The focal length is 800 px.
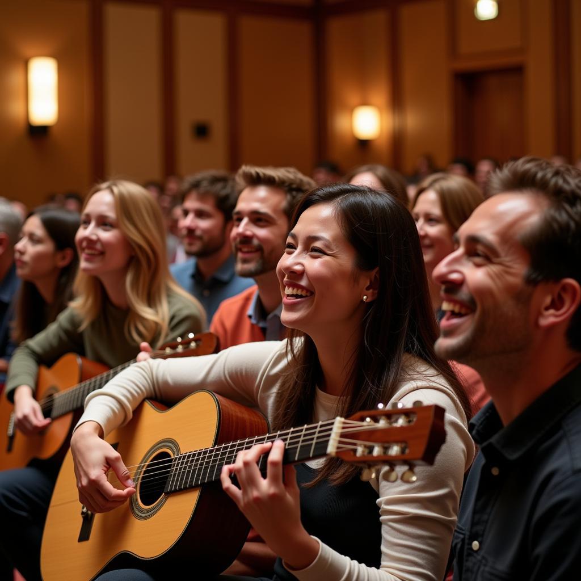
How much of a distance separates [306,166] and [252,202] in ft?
20.9

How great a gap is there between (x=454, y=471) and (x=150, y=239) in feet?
5.88

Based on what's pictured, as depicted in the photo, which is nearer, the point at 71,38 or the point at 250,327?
the point at 250,327

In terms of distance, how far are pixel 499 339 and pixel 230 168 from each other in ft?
25.4

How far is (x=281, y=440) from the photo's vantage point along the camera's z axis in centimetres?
138

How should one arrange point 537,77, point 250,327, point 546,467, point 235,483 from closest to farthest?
point 546,467 < point 235,483 < point 250,327 < point 537,77

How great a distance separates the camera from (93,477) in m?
1.81

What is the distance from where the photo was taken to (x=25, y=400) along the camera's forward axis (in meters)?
2.75

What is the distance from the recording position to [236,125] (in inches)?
345

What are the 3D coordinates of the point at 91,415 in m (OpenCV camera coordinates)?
(-0.49, 0.31, 1.99)

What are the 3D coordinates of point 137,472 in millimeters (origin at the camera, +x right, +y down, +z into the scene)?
(-362, 430, 1896)

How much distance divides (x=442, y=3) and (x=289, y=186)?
6.06 m

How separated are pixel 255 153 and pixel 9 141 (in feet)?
8.43

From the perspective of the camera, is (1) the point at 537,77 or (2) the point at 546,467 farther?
(1) the point at 537,77

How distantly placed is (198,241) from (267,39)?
574cm

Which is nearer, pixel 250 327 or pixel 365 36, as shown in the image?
pixel 250 327

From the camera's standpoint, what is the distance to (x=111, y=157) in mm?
8211

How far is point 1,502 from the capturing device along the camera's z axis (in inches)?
98.0

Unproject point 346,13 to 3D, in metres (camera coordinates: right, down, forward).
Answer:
(0.62, -3.05, 8.84)

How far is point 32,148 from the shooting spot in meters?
7.89

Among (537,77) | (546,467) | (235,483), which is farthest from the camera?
(537,77)

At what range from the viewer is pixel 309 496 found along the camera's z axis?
1584 mm

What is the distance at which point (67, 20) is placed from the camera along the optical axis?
790 centimetres
